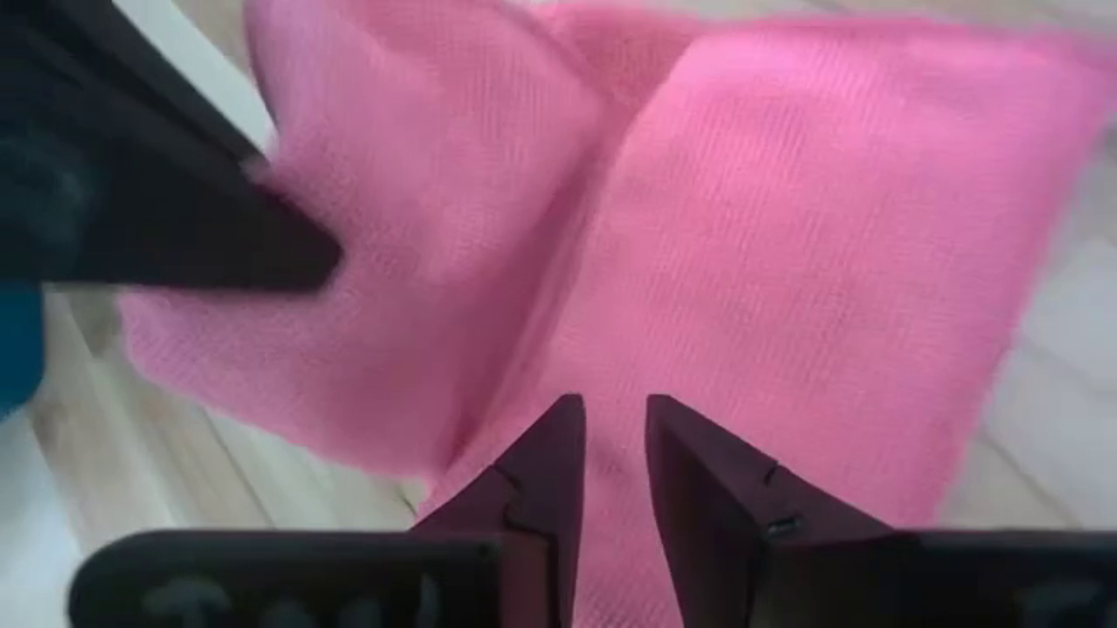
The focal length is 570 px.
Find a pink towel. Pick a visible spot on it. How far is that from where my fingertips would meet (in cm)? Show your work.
Where the fingertips would meet: pixel (615, 414), depth ≈ 10.9 cm
Pink towel: pixel (711, 215), depth ≈ 14.1 cm
Ahead = object depth − fingertip depth = 14.1 − 10.9 = 3.2 cm
Right of the fingertips ≈ 2.7 cm
Down from the fingertips ≈ -4.4 cm
Distance = √(ahead² + right² + down²) = √(3.2² + 2.7² + (-4.4)²) = 6.1 cm
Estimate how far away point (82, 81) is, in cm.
7.5
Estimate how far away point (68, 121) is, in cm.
7.3
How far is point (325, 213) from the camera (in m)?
0.101
